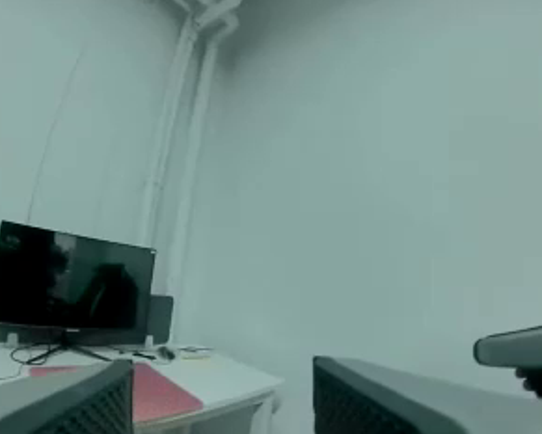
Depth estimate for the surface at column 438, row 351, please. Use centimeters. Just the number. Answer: 83.5
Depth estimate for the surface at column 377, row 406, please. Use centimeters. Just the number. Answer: 6.0
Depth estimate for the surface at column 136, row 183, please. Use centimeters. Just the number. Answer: 135.3
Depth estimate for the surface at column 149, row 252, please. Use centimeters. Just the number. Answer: 113.7
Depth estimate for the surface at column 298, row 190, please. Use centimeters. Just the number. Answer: 135.2
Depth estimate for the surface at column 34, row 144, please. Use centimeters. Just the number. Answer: 96.0
